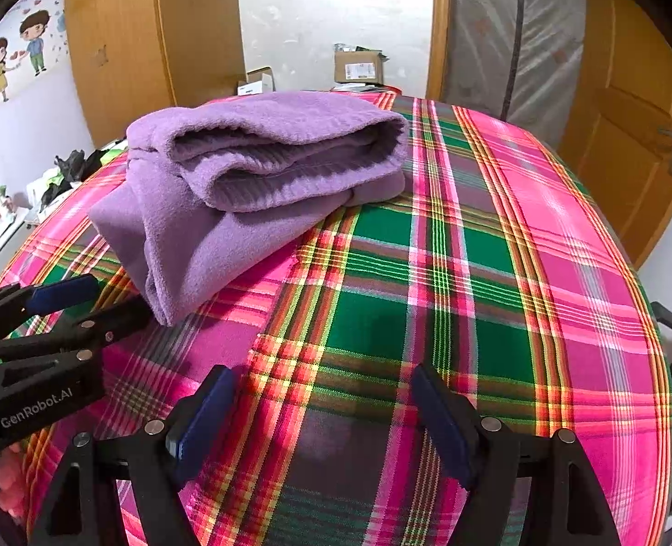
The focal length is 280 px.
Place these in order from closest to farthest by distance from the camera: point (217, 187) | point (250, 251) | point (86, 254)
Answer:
point (217, 187)
point (250, 251)
point (86, 254)

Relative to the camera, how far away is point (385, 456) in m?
0.096

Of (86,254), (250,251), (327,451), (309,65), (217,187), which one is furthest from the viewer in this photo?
(309,65)

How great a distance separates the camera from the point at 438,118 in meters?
0.388

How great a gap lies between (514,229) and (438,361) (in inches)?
5.73

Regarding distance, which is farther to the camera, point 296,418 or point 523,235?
point 523,235

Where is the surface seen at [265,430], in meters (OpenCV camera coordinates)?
(-0.029, 0.066, 0.103)

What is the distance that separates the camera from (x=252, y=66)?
3.925 feet

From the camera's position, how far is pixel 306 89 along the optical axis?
123.9 cm

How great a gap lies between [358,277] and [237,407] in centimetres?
9.4

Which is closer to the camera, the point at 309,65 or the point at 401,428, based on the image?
the point at 401,428

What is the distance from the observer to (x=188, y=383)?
114 millimetres

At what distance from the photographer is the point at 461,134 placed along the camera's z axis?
341 millimetres

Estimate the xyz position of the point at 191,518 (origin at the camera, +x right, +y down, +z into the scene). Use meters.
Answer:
(-0.059, 0.100, 0.071)

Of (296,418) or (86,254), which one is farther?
(86,254)

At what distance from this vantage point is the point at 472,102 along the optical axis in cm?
123.8

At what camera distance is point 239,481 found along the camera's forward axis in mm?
87

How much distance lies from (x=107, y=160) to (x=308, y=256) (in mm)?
817

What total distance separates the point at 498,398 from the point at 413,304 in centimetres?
6.8

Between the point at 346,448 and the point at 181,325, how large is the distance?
107mm

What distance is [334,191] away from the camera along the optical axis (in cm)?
16.1

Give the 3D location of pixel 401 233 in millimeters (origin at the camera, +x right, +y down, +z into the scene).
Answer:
(44, -27, 187)

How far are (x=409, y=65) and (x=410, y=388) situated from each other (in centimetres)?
138.7
